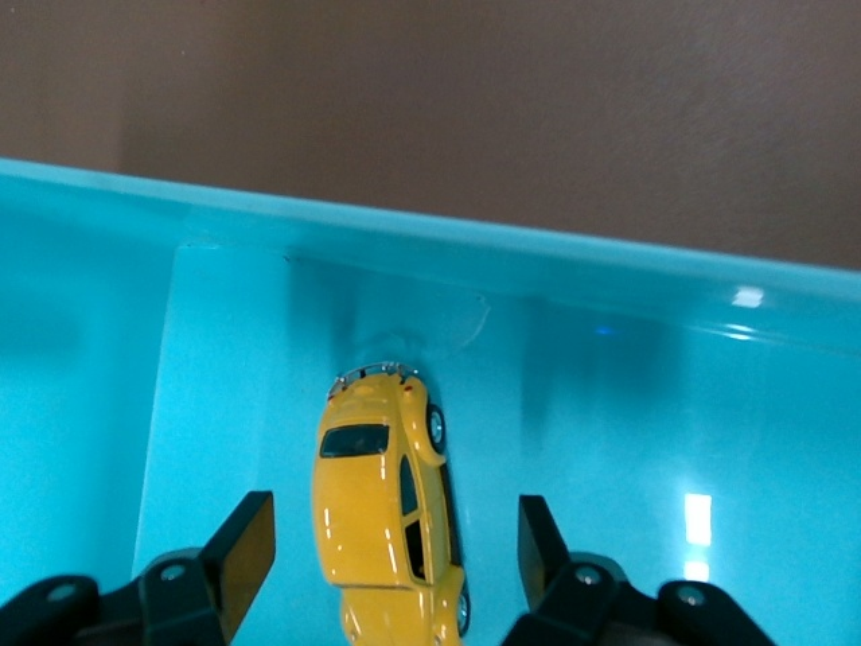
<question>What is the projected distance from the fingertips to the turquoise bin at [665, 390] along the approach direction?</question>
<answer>About 2.1 cm</answer>
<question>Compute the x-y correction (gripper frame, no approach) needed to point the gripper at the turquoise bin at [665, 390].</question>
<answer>9.2 cm to the right; 3.4 cm up</answer>
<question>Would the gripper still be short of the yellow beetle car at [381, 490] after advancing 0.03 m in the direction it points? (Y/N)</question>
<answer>N</answer>
